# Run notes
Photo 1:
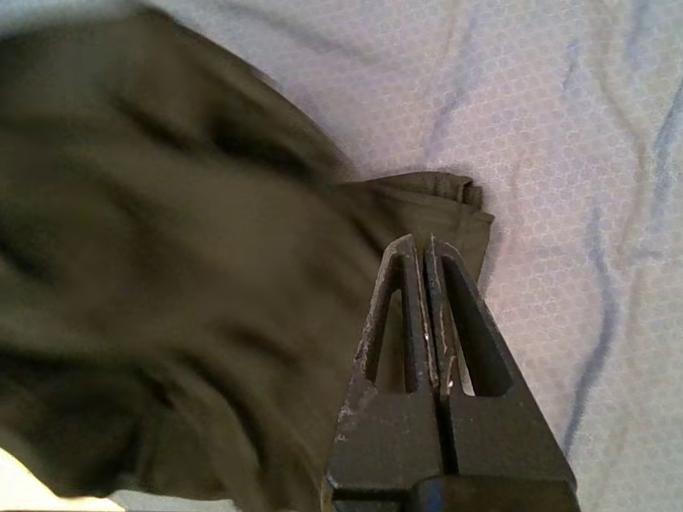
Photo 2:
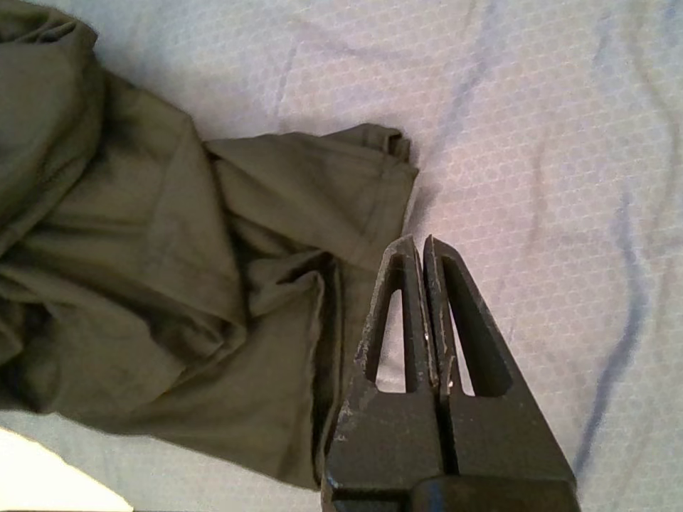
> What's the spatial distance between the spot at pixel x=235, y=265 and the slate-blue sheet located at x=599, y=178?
Approx. 0.201 m.
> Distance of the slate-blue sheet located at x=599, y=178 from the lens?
Approx. 0.233 m.
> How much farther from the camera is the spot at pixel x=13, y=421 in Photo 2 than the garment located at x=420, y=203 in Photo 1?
0.088 m.
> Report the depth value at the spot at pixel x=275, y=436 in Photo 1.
Approx. 0.265 m.
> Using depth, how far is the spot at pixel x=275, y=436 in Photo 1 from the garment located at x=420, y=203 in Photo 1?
Approx. 0.157 m.
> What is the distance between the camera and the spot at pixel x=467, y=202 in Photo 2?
Approx. 0.249 m.
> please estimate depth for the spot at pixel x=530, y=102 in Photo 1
Approx. 0.254 m.
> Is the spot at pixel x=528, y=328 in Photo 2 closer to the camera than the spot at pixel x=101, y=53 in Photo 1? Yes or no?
Yes.
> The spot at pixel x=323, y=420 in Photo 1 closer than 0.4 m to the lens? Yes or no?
Yes.
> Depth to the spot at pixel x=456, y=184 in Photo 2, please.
Approx. 0.250 m.
